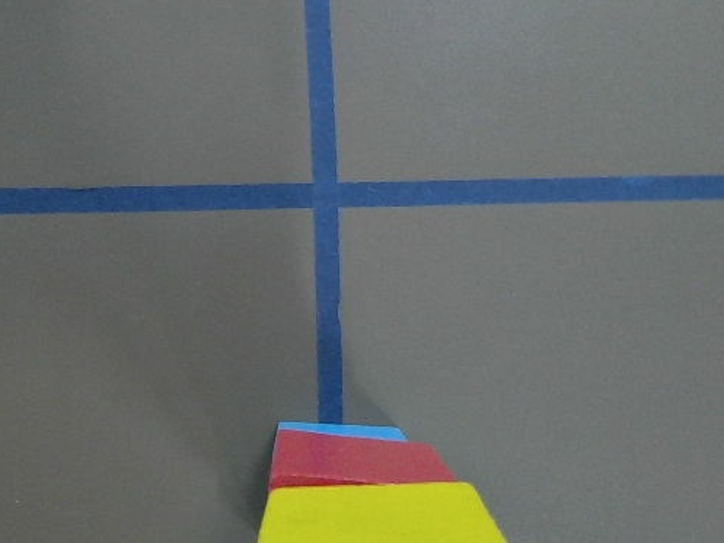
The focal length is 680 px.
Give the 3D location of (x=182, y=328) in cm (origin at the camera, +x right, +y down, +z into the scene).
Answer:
(-7.1, 2.2, 26.3)

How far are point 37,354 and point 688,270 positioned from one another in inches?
10.33

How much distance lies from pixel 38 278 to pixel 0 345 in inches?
1.18

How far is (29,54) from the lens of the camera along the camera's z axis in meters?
0.259

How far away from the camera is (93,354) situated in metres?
0.260

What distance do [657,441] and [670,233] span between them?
0.085 meters

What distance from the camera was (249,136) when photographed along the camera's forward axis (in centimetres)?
26.6

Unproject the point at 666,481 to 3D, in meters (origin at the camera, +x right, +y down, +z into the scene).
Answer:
(0.124, 0.085, 0.280)

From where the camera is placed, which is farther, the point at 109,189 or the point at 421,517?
the point at 109,189

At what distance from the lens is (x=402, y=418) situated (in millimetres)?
271

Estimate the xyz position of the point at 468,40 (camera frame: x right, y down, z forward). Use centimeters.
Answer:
(4.2, -9.3, 27.5)

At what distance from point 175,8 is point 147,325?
0.412 ft

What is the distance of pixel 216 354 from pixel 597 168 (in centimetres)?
17.1

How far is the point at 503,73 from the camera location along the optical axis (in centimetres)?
27.6

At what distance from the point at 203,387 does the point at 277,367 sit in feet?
0.099

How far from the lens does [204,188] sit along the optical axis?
265 millimetres

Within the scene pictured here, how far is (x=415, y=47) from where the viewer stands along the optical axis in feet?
0.895

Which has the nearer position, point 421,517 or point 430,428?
point 421,517

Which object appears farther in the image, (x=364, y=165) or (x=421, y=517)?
(x=364, y=165)

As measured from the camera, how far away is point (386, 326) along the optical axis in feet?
0.887

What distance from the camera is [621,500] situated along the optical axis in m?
0.278
